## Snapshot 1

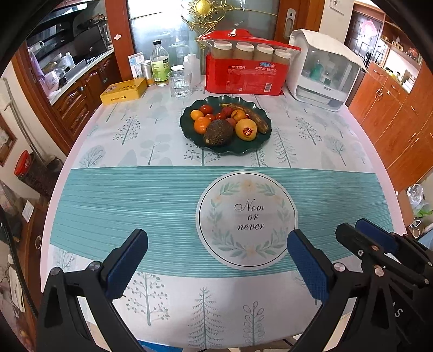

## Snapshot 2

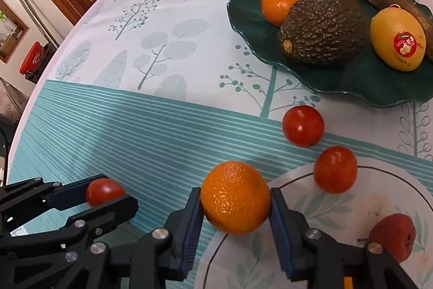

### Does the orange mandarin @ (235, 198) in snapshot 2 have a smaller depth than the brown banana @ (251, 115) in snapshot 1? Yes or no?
Yes.

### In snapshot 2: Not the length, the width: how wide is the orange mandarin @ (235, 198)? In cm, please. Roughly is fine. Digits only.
4

